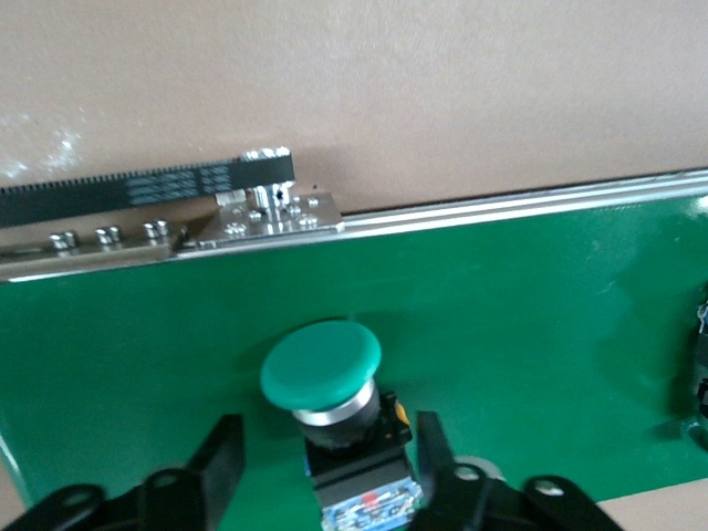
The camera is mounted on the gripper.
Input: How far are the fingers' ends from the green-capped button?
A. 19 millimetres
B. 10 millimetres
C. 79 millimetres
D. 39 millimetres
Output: D
